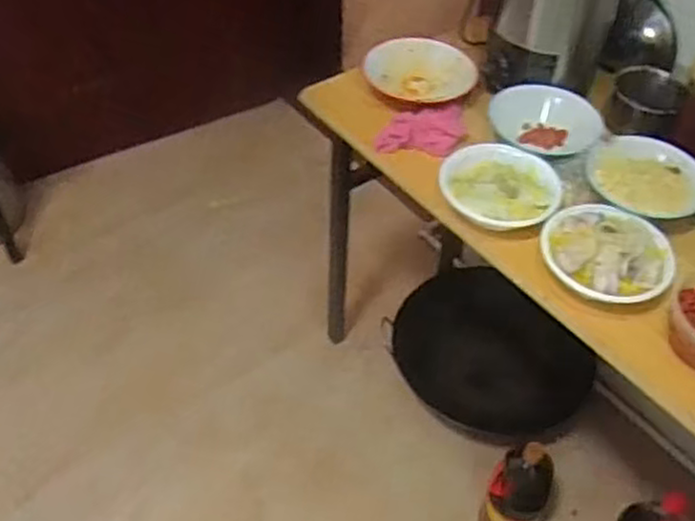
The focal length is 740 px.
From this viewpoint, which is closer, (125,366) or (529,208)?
(529,208)

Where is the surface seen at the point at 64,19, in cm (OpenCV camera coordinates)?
(-70.3, -60.0, 188.1)

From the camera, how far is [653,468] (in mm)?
1570

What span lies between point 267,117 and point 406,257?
62.4 centimetres

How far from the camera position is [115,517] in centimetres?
148.2

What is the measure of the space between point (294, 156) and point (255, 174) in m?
0.12

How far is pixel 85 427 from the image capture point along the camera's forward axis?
5.395 feet

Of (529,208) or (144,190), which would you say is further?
(144,190)

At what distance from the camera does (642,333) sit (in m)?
0.93

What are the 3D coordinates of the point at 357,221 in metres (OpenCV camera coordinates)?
(0.026, -0.098, 1.878)

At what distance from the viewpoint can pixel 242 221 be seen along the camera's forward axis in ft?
6.77

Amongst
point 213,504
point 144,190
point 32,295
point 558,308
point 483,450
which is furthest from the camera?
point 144,190

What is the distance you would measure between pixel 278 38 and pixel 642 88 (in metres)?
1.29

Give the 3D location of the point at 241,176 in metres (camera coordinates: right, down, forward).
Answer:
(-0.300, -0.239, 2.115)

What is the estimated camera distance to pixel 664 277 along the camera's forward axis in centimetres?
90.6

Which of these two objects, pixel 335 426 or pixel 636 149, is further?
pixel 335 426

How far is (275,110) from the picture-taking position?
2.17 m

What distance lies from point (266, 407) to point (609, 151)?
2.982 ft

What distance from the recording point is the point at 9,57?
6.054 feet

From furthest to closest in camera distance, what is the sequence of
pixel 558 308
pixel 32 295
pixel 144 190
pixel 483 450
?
pixel 144 190 > pixel 32 295 > pixel 483 450 > pixel 558 308

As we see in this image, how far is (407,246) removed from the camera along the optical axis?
187.0 cm

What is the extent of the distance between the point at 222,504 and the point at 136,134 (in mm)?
1082

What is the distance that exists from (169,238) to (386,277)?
0.61m
